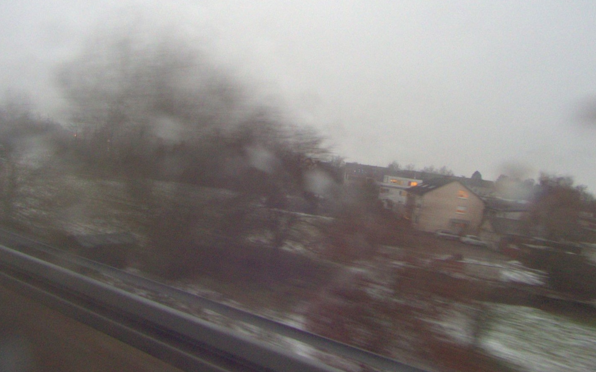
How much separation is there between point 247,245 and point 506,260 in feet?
56.5

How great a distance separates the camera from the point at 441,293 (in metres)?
12.6

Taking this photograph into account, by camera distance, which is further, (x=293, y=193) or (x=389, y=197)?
(x=389, y=197)

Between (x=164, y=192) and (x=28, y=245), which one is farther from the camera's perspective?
(x=28, y=245)

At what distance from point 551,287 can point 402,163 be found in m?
36.7

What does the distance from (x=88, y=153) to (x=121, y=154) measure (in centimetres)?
78

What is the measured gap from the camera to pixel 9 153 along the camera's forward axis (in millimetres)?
22152

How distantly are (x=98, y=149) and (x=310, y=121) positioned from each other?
206 inches

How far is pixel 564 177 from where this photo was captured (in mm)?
81125

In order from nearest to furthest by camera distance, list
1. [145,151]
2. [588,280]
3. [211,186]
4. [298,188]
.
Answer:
[211,186] < [145,151] < [298,188] < [588,280]

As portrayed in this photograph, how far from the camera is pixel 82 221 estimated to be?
11.0 m

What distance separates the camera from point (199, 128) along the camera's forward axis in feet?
32.7

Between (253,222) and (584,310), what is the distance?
4063 cm

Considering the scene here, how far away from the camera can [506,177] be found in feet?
82.1

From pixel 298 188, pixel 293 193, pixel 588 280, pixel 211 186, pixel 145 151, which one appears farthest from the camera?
pixel 588 280

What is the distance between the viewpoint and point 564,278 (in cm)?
4002

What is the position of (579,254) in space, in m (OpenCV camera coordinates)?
(26.44, 6.26, 41.23)

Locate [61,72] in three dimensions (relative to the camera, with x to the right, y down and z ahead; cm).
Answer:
(-510, -237, 866)

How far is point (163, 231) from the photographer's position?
10546mm

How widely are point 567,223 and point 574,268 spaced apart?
417 centimetres

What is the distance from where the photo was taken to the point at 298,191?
38.0 feet

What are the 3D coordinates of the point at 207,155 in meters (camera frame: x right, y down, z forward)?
(-2.18, -0.69, 9.78)

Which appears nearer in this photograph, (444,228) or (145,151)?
(145,151)
